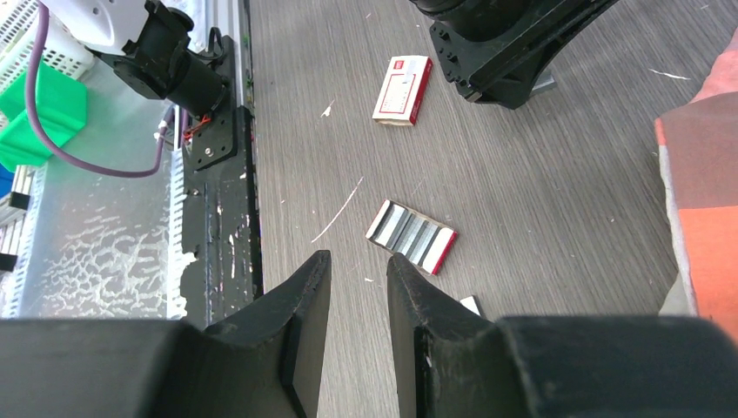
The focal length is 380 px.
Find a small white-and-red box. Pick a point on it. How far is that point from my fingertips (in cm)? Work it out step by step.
Where the fingertips would meet: at (356, 259), depth ~ 14.9 cm
Small white-and-red box: at (408, 71), depth ~ 35.7 cm
Ahead = object depth - fingertip depth = 35.7 - 14.9 = 20.8 cm
Right of the fingertips ~ 4.5 cm
Down from the fingertips ~ -15.3 cm
Total distance = sqrt(ahead**2 + right**2 + down**2) = sqrt(20.8**2 + 4.5**2 + (-15.3)**2) = 26.2 cm
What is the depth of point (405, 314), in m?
0.085
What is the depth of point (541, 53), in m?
0.246
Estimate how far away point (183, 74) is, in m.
0.431
